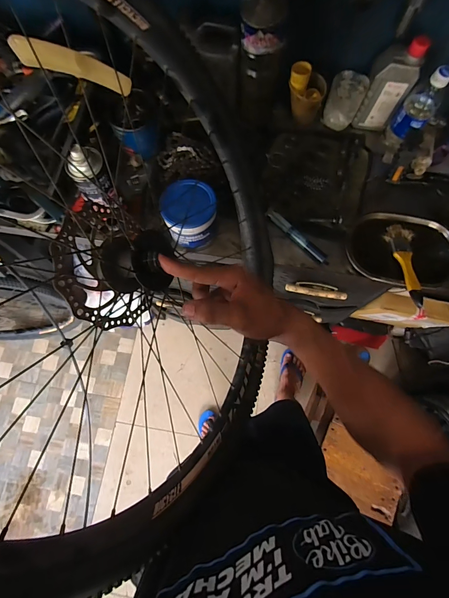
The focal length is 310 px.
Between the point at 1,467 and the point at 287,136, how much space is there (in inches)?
66.25

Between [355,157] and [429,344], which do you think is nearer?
[355,157]

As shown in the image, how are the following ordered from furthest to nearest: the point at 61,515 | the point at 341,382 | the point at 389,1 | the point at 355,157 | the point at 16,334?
the point at 16,334
the point at 61,515
the point at 355,157
the point at 389,1
the point at 341,382

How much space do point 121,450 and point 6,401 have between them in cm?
57.1

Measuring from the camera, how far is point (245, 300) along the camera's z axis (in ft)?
1.039

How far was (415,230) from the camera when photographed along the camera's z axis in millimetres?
630

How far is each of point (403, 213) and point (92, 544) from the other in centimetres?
74.1

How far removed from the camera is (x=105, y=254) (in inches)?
13.96

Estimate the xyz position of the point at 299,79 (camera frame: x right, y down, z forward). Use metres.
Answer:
(0.152, -0.445, 0.631)

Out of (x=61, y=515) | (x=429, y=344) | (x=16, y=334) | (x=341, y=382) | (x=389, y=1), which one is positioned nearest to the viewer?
(x=341, y=382)

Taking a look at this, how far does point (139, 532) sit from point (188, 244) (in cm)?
45.5

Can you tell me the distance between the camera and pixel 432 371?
1285mm

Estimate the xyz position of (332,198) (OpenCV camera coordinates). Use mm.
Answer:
(229, -214, 660)

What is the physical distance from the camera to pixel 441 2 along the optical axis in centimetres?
49.8

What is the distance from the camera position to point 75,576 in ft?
0.860

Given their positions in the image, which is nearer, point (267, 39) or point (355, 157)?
point (267, 39)

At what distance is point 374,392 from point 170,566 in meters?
0.291

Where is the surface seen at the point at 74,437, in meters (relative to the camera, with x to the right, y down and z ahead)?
(-0.657, 0.609, 1.367)

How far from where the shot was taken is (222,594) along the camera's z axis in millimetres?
236

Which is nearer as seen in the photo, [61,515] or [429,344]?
[429,344]

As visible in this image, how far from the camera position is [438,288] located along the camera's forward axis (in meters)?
0.605

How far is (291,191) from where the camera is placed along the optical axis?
0.662 meters

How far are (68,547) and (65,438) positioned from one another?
1298mm
